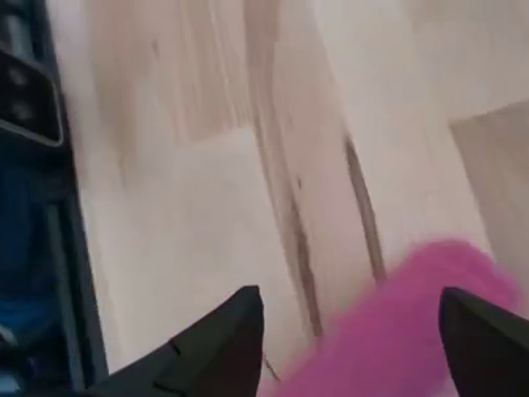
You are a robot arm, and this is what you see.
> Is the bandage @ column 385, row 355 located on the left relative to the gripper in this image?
No
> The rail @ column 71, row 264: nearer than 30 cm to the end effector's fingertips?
Yes
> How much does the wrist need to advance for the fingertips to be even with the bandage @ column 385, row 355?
Approx. 2.1 in
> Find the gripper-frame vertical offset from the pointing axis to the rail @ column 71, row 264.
Down: 1.3 in
